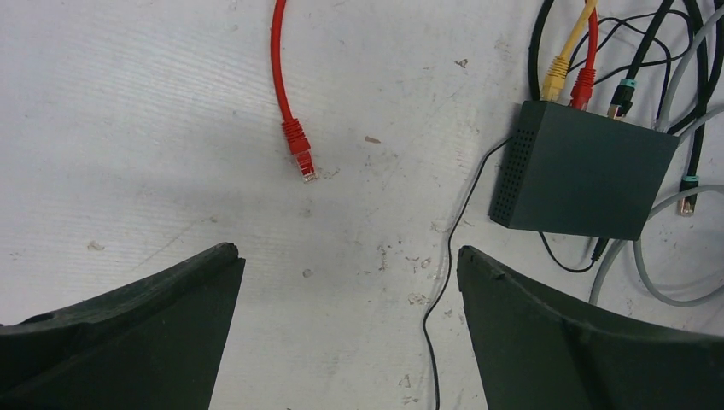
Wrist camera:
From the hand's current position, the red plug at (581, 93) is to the right.
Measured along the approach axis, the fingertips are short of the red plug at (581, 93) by 0.17 m.
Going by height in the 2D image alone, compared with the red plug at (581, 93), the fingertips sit lower.
